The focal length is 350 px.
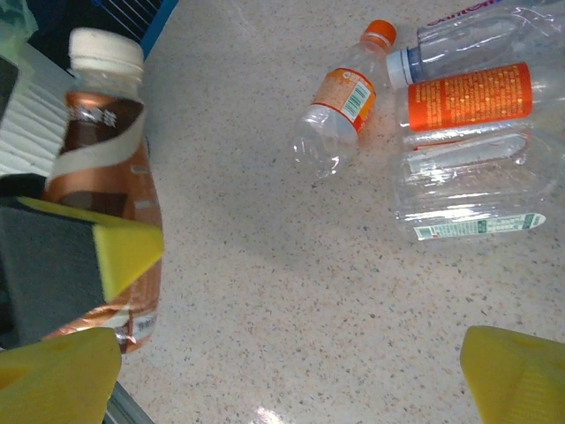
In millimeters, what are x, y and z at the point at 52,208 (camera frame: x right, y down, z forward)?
(-99, -3, 146)

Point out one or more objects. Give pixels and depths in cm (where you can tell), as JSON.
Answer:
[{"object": "white cap", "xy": [106, 51], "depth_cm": 15.8}, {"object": "small clear bottle", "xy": [340, 110]}, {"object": "crushed clear bottle", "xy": [468, 199]}, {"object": "broad orange label", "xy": [472, 93], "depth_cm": 23.3}]

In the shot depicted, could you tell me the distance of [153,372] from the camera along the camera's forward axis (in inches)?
14.28

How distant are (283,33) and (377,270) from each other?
0.342 m

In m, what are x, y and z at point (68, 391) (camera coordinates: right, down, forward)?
(-0.046, 0.038, 0.073)

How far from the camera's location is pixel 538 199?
20.3 cm

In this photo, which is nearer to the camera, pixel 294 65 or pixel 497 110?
pixel 497 110

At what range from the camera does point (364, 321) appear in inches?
10.82

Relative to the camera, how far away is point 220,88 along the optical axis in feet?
1.582

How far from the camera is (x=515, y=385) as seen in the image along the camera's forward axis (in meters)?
0.073

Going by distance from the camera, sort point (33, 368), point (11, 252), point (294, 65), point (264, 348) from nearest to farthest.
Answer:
point (33, 368) → point (11, 252) → point (264, 348) → point (294, 65)

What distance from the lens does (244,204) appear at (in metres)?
0.382

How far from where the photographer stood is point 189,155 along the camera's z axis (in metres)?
0.463

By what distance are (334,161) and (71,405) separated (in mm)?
259

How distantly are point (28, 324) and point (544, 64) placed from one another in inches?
12.89

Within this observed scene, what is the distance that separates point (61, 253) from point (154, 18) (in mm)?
707

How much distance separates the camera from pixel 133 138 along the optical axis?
168mm

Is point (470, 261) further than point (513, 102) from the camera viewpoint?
Yes
